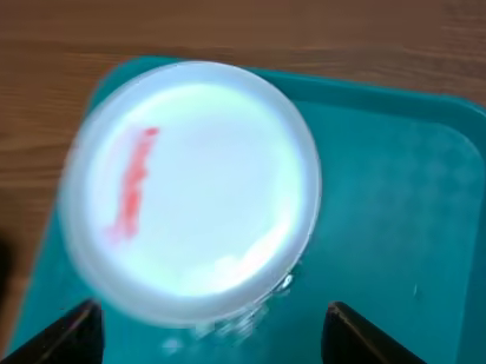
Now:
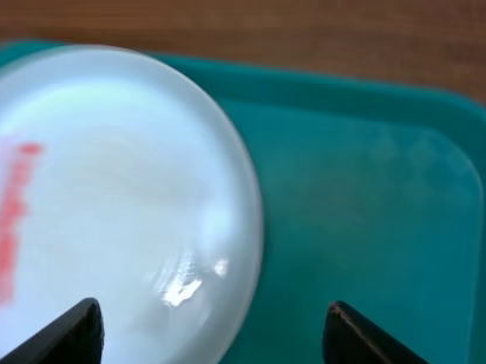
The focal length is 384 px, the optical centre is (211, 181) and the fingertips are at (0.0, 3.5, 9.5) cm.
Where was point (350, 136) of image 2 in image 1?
[389, 129]
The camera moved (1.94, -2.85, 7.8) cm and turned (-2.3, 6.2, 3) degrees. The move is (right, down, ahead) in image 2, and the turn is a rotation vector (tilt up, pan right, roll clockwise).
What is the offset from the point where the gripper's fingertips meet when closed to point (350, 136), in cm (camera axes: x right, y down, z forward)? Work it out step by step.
In image 1: (389, 129)
Lens distortion: small
Without the rotation = (389, 129) rotated by (2.3, -6.2, -3) degrees = (339, 108)
Shift in y = 108 − 136 = -28 px
Pixels from centre = 108 − 181 = -73 px
Depth = (focal length × move down − pixels from centre × move ahead) ÷ shift = (384 × (-2.85) − (-73) × 7.8) ÷ (-28) = (-1094.4 − (-569.4)) ÷ (-28) = -525 ÷ (-28) = 18.8 cm
Right of the camera = (x − centre x) × depth ÷ focal length = (350 − 211) × 18.8 ÷ 384 = 6.8 cm
Down from the camera = (y − centre y) × depth ÷ focal length = (136 − 181) × 18.8 ÷ 384 = -2.2 cm
From the fingertips = (right, down, depth) − fingertips = (6.8, -2.2, 18.8) − (0.0, 3.5, 9.5) = (6.8, -5.7, 9.3) cm
Between the fingers? no
